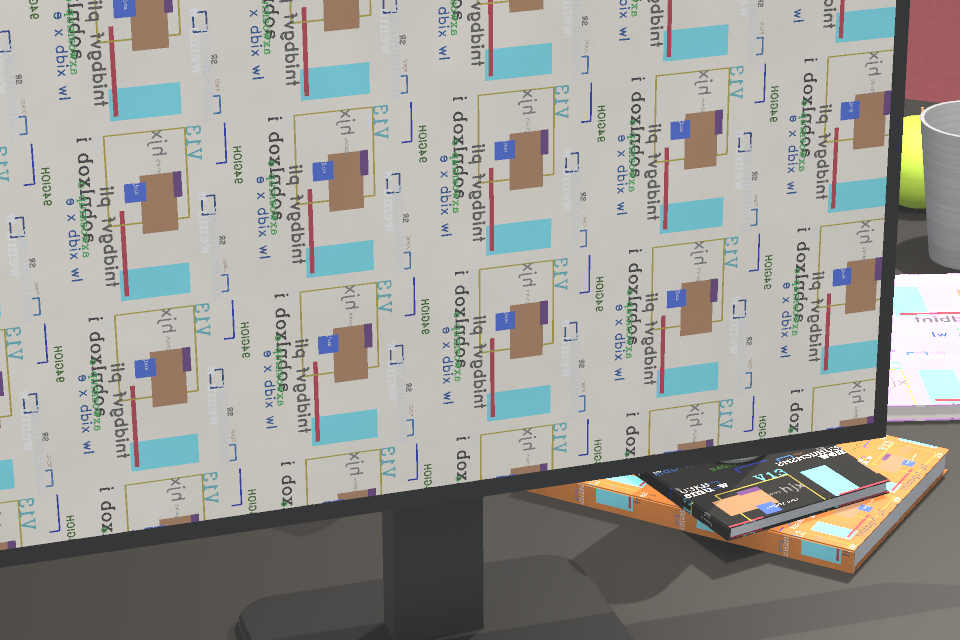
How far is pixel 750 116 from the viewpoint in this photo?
1669mm

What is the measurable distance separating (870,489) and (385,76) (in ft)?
1.62

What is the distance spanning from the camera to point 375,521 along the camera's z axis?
1.91 meters

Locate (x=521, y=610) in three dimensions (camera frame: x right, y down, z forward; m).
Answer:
(0.025, 0.176, 1.783)

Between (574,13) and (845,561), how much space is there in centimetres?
43.1

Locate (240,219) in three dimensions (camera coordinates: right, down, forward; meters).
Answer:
(-0.130, -0.055, 1.601)

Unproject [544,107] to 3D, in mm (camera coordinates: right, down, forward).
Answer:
(36, -118, 1629)

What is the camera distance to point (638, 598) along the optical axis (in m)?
1.82

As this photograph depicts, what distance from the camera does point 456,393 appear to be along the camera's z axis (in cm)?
168.3

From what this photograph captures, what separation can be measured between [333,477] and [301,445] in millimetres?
29

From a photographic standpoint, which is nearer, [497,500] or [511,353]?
[511,353]

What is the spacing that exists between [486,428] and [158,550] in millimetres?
287

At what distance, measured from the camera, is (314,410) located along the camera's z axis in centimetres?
166.0

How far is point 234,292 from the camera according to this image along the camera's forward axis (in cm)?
161.7

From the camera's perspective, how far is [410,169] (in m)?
1.62

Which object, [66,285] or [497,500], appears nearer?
[66,285]

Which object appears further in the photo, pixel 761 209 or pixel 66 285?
pixel 761 209

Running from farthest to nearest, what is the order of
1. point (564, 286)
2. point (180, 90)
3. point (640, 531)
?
point (640, 531) > point (564, 286) > point (180, 90)

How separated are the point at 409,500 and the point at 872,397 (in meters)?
0.29

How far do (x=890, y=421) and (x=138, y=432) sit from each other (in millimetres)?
625

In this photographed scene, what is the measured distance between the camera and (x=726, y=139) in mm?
1670

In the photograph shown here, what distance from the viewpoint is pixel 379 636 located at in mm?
1755

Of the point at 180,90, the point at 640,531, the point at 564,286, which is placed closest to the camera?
the point at 180,90
